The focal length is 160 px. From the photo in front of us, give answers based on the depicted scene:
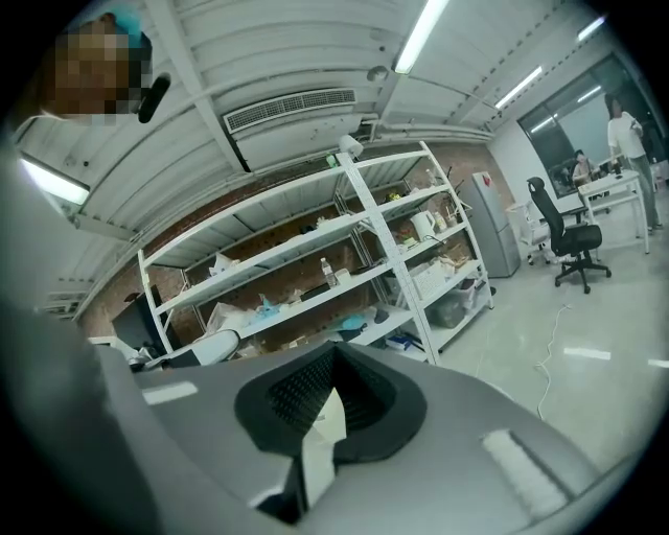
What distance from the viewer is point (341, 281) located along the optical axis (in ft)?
3.619

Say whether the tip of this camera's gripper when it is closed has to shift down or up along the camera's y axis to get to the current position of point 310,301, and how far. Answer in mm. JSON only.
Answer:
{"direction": "down", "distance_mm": 189}

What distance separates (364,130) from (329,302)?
7.455 feet

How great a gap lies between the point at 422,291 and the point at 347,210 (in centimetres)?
115.3

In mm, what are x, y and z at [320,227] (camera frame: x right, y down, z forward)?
(-113, -269, 1097)

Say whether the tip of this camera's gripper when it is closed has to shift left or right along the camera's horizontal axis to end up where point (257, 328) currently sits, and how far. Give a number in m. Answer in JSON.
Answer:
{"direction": "left", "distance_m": 0.523}

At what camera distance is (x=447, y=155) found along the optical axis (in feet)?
7.446

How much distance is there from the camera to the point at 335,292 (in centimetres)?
106.1

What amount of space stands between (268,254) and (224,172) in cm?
161.3

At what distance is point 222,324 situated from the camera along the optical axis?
3.441ft

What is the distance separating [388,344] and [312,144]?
233.4 centimetres

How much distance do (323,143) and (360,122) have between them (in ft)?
1.639

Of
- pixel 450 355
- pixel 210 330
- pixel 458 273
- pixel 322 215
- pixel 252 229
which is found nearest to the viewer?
pixel 210 330

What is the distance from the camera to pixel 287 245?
104.0 centimetres

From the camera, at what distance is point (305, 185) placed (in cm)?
119.4

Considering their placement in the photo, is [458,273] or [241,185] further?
[241,185]

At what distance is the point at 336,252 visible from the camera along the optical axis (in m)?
1.759

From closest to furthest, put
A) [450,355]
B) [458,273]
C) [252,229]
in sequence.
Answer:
[450,355], [458,273], [252,229]

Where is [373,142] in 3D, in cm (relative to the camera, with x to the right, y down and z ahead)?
(50.6, -166.7, 180.2)

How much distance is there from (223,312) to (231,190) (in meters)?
1.467

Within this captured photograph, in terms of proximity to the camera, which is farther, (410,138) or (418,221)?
(410,138)

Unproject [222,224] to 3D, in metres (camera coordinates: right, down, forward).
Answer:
(-0.910, -0.328, 1.080)

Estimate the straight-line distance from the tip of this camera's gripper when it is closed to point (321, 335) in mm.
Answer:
1517

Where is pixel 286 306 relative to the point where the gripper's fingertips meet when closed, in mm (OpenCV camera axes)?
(-332, 231, 933)

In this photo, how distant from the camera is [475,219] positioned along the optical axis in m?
1.761

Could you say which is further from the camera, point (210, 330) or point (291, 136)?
point (291, 136)

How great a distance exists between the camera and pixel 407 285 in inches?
45.06
